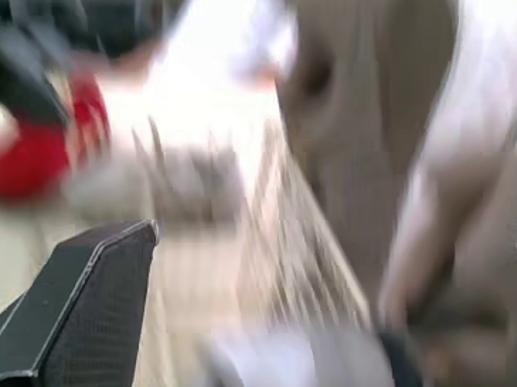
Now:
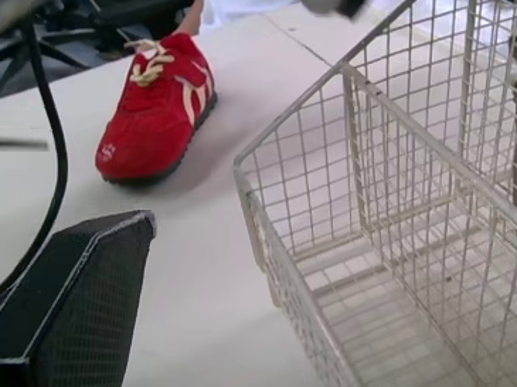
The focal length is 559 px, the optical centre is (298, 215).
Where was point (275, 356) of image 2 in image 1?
hidden
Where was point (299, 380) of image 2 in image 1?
out of view
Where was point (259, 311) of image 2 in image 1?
hidden
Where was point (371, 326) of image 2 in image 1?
hidden
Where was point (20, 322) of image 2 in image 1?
on the gripper
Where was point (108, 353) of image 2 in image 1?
on the gripper
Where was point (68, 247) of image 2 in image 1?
on the gripper
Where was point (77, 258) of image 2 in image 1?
on the gripper
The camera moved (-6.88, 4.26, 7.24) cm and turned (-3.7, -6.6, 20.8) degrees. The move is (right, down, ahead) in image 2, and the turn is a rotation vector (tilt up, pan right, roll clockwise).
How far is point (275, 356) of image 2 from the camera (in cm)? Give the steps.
In image 1: hidden, so can't triangulate
Estimated depth ≈ 29.5 cm
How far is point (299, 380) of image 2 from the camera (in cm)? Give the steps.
In image 1: out of view, so can't triangulate
Estimated depth ≈ 28.1 cm
